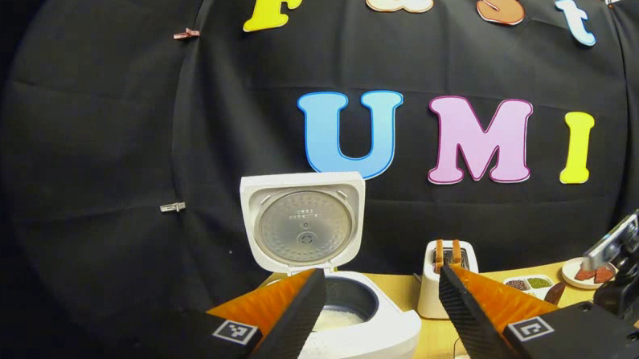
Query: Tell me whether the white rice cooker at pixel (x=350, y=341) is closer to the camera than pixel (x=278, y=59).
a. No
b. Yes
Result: b.
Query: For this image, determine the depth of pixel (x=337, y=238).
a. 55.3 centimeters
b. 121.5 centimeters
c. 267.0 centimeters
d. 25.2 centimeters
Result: a.
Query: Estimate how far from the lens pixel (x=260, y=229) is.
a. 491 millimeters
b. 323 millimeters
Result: a.
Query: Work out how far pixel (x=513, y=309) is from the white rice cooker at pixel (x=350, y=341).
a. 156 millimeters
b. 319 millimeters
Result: b.
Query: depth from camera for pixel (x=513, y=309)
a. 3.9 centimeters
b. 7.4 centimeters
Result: b.
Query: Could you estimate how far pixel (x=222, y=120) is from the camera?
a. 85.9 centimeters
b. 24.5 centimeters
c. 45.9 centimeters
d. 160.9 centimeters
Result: a.
